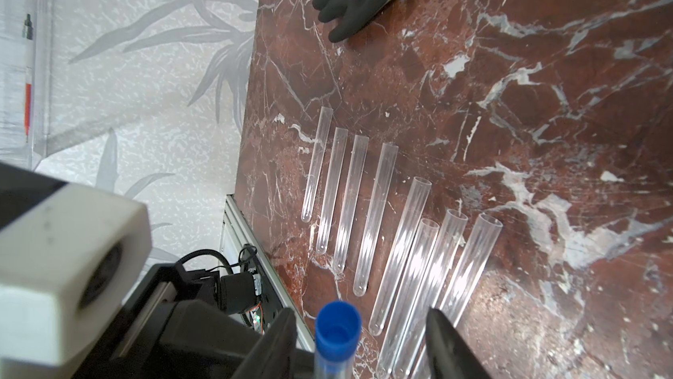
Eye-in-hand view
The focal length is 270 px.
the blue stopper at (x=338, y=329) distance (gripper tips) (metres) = 0.008
